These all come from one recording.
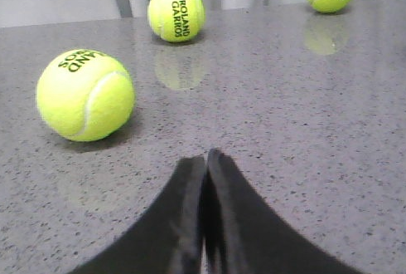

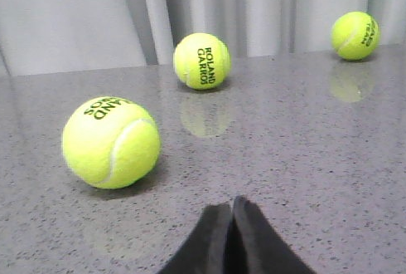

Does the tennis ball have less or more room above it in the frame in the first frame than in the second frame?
less
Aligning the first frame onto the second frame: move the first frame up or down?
down
